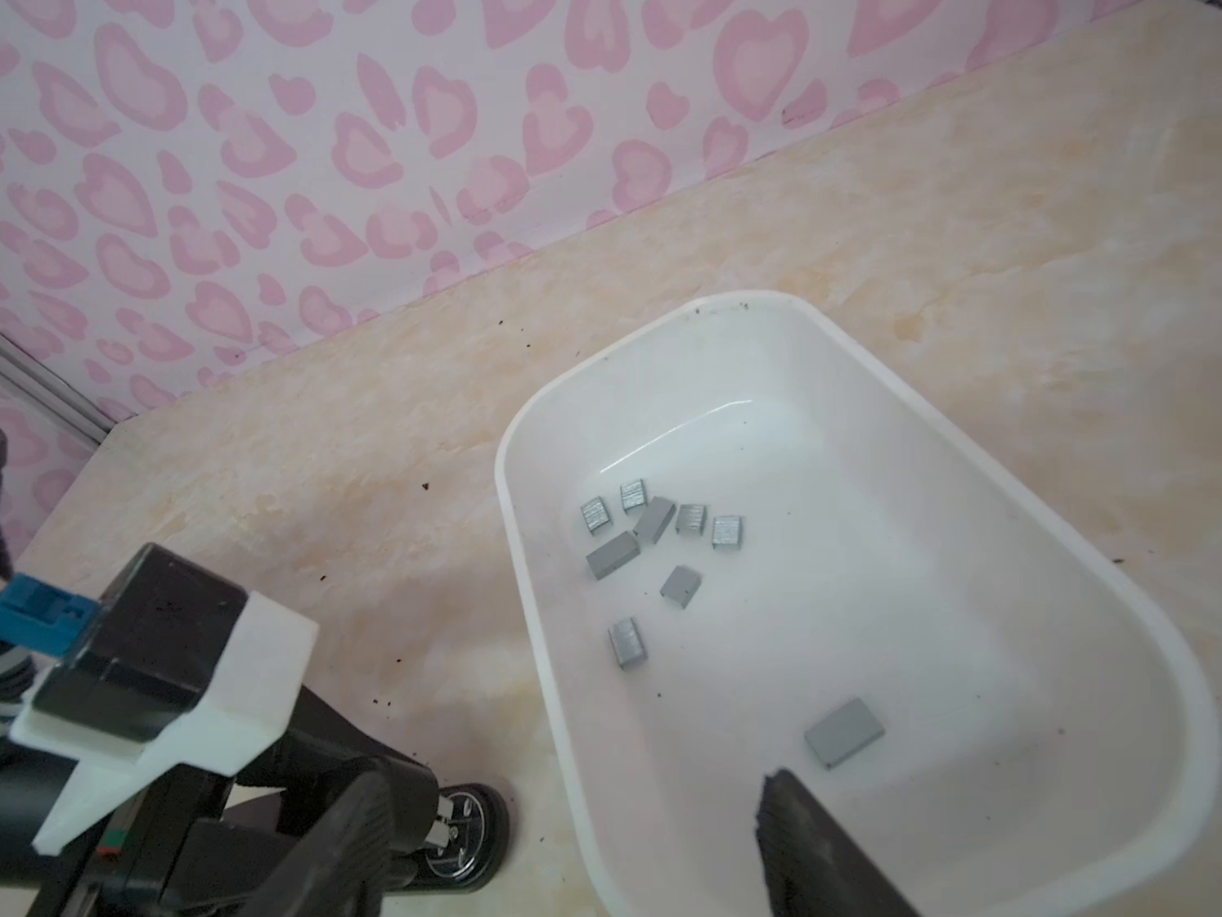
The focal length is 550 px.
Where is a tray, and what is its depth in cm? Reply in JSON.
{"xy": [1182, 703], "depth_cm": 12.6}
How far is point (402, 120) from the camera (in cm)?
49.2
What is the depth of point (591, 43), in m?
0.446
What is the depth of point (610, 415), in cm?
30.8
